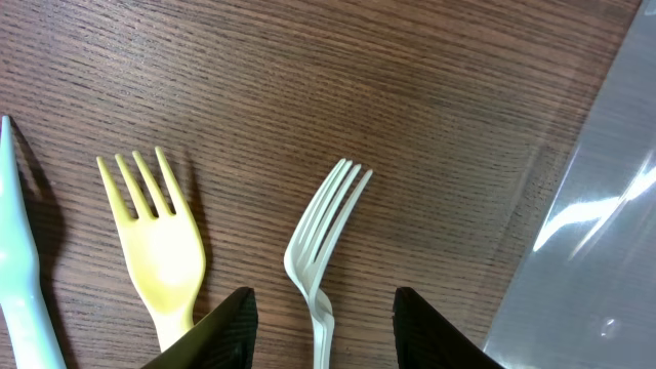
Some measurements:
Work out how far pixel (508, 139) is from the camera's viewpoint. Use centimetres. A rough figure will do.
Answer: 12
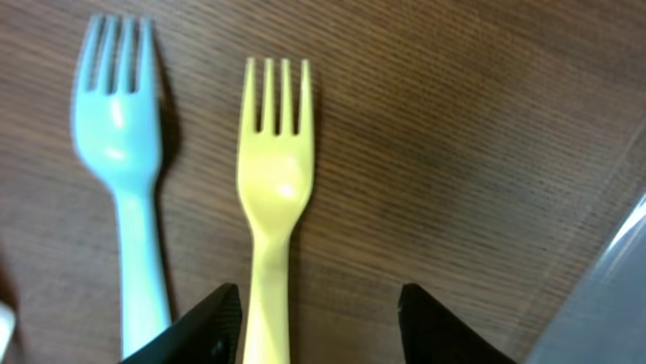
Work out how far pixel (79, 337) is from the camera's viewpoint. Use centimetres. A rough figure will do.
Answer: 13
